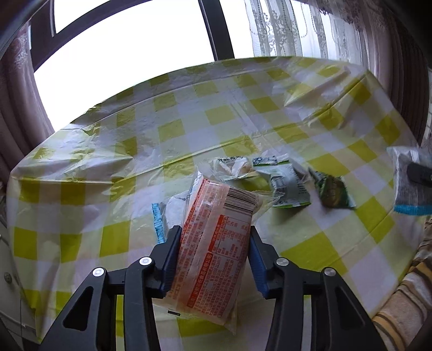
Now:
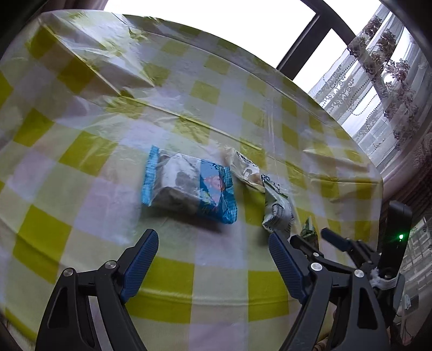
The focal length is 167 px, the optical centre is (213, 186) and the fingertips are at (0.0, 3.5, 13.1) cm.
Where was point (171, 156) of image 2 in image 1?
[166, 203]
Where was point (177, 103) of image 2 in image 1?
[155, 156]
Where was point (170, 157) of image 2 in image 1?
[166, 204]
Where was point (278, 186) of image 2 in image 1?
[274, 158]
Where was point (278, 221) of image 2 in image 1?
[285, 191]
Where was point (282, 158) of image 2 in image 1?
[267, 129]
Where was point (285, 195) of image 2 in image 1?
[285, 160]
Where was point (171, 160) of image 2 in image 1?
[167, 206]
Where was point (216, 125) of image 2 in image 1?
[195, 149]
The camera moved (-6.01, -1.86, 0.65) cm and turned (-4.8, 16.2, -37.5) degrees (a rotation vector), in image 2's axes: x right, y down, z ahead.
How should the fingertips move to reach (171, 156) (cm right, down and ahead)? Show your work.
In image 1: (166, 203)
Lens distortion: small
Corrected for the turn = (166, 203) rotated by (4.8, -16.2, 37.5) degrees = (116, 138)
Disparity in x = 116 − 171 = -55 px
Pixels from centre = 116 − 213 = -97 px
Depth = (focal length × move right − pixels from centre × move ahead) ÷ disparity = (167 × (-6.01) − (-97) × 0.65) ÷ (-55) = (-1003.67 − (-63.05)) ÷ (-55) = -940.62 ÷ (-55) = 17.1 cm
Right of the camera ≈ -4.5 cm
Down from the camera ≈ -3.1 cm
Offset = (right, down, depth) − fingertips = (-4.5, -3.1, 17.1) − (0.0, 3.5, 13.1) = (-4.5, -6.6, 4.0) cm
Between the fingers? no
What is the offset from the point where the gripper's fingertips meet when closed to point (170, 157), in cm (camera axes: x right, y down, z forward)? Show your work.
In image 1: (166, 204)
Lens distortion: small
Corrected for the turn = (166, 204) rotated by (4.8, -16.2, 37.5) degrees = (116, 139)
Disparity in x = 116 − 170 = -54 px
Pixels from centre = 116 − 213 = -97 px
Depth = (focal length × move right − pixels from centre × move ahead) ÷ disparity = (167 × (-6.01) − (-97) × 0.65) ÷ (-54) = (-1003.67 − (-63.05)) ÷ (-54) = -940.62 ÷ (-54) = 17.4 cm
Right of the camera = (x − centre x) × depth ÷ focal length = (170 − 213) × 17.4 ÷ 167 = -4.5 cm
Down from the camera = (y − centre y) × depth ÷ focal length = (157 − 186) × 17.4 ÷ 167 = -3.0 cm
Offset = (right, down, depth) − fingertips = (-4.5, -3.0, 17.4) − (0.0, 3.5, 13.1) = (-4.5, -6.5, 4.3) cm
Between the fingers? no
